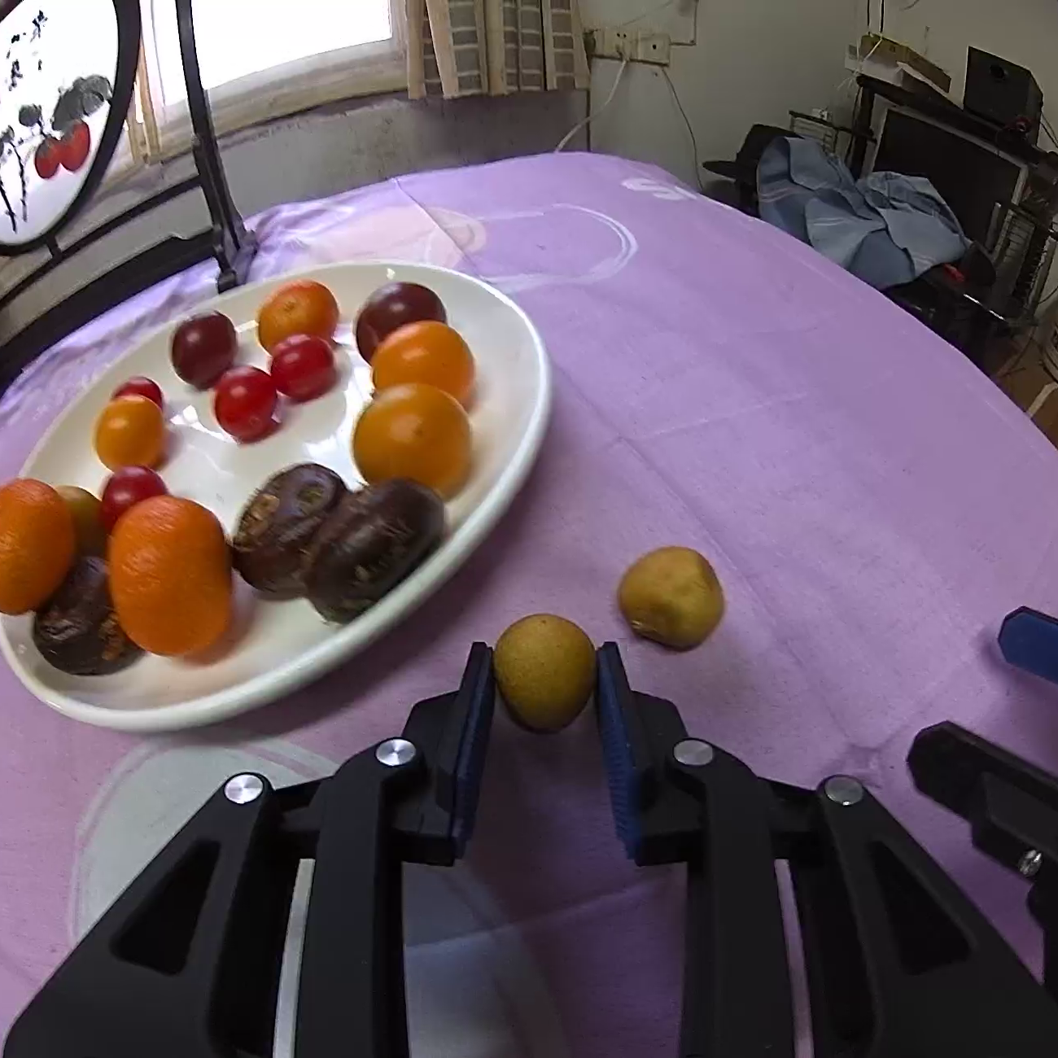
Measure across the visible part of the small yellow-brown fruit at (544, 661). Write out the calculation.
True size: about 2.8 cm
Edges: (544, 614), (544, 732)
Size in pixels = 732 - 614 = 118 px
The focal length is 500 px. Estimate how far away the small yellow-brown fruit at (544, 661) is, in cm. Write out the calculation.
Distance = focal length * true size / size in pixels = 500 * 2.8 / 118 = 11.9 cm
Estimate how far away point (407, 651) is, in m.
0.134
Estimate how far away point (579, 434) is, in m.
0.186
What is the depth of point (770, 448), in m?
0.177
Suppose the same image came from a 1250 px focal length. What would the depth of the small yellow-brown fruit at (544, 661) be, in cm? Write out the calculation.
Distance = focal length * true size / size in pixels = 1250 * 2.8 / 118 = 29.7 cm
